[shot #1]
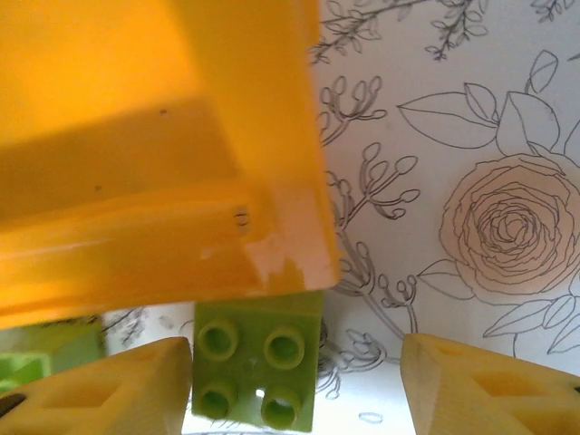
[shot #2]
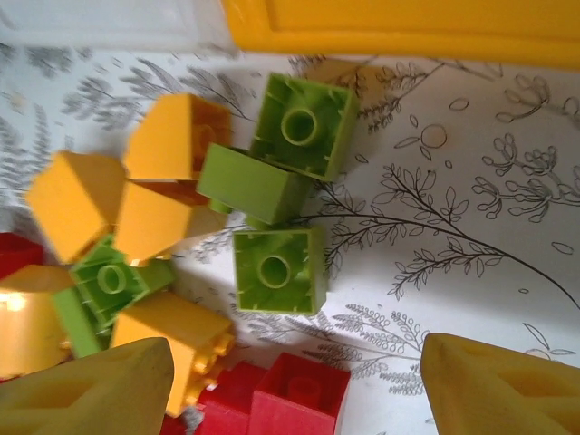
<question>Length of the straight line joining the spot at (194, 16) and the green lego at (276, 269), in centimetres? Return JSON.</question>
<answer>{"value_cm": 9.4}</answer>
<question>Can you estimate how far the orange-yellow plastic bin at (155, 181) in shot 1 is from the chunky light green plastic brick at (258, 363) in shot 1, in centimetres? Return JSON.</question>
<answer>{"value_cm": 5.8}</answer>
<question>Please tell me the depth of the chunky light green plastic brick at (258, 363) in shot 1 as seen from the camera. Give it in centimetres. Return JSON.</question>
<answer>{"value_cm": 8.8}</answer>
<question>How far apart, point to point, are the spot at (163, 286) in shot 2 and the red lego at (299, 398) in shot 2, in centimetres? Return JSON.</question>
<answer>{"value_cm": 7.8}</answer>
